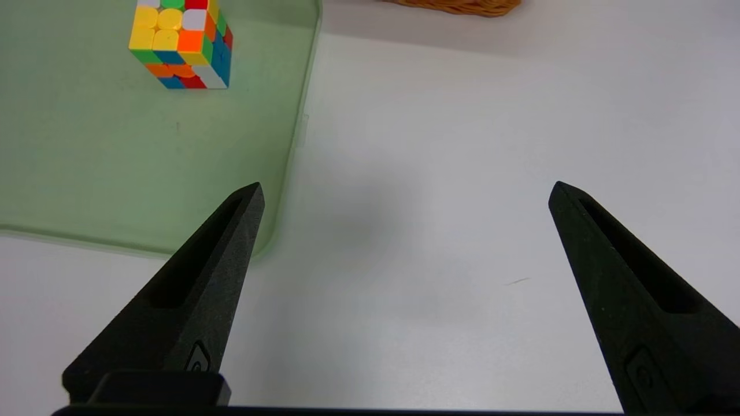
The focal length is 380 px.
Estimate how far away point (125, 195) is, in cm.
31.2
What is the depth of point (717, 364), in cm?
6.0
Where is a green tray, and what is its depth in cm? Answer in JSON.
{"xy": [129, 153], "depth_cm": 32.0}
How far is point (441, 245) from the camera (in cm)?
31.0
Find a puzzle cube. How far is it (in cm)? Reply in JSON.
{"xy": [181, 44], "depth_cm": 28.1}
